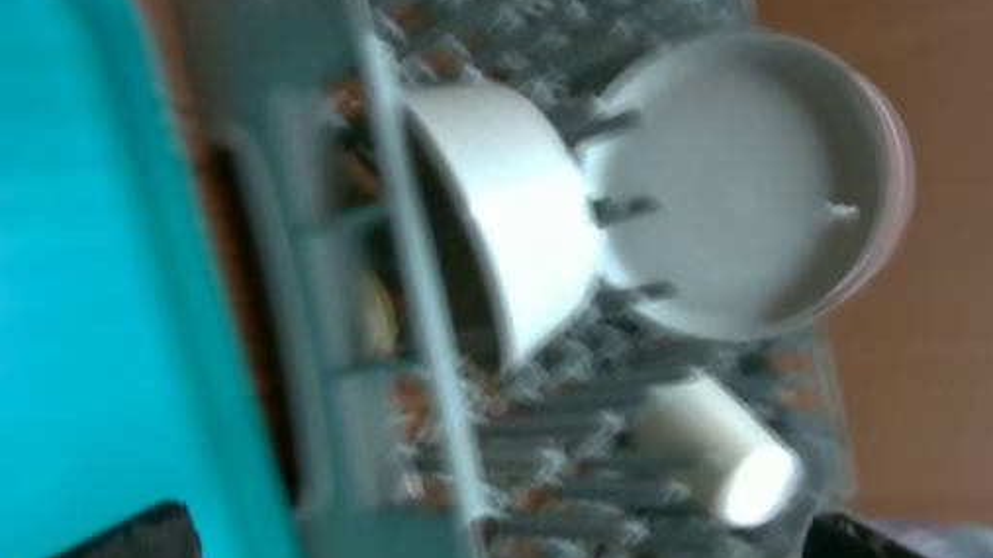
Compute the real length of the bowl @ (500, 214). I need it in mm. 97 mm.
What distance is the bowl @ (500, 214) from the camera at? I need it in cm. 20.1 cm.
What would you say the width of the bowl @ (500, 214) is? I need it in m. 0.056 m.
